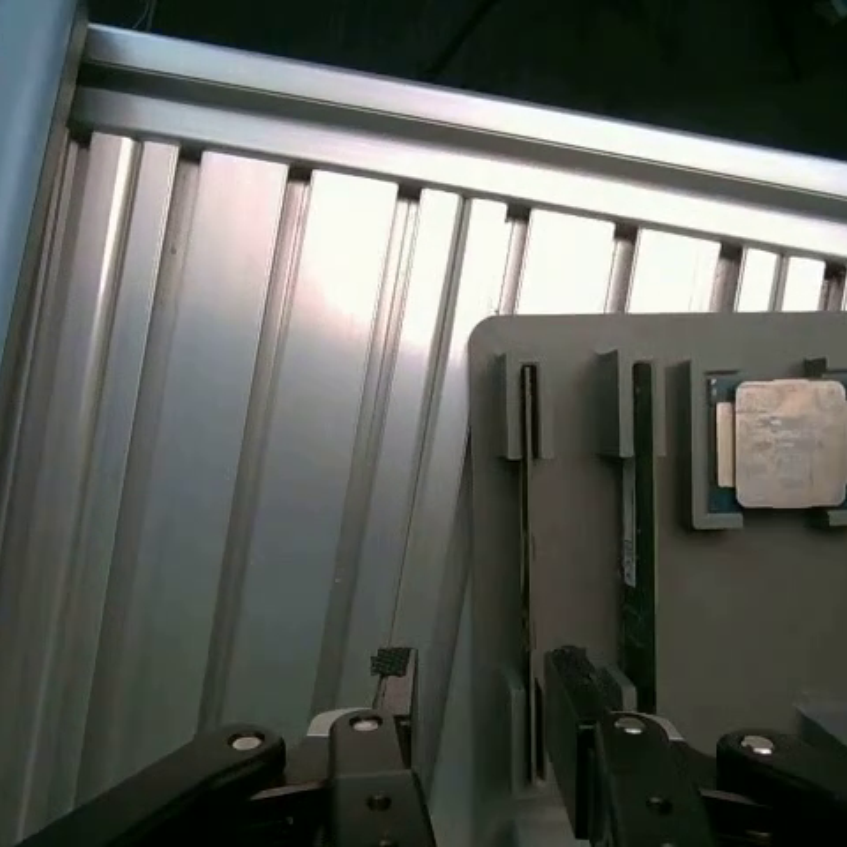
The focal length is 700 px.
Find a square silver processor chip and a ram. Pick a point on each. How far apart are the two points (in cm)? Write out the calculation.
Square silver processor chip: pixel (786, 442), depth ≈ 23.3 cm
Ram: pixel (530, 528), depth ≈ 23.4 cm
Difference in the image plane ≈ 9.1 cm
Depth difference = 23.4 - 23.3 = 0.1 cm
Distance = sqrt(difference in the image plane^2 + depth difference^2) = sqrt(9.1^2 + 0.1^2) = 9.1 cm
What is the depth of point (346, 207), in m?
0.25
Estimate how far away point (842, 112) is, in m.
1.09
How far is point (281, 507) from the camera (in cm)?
25.0
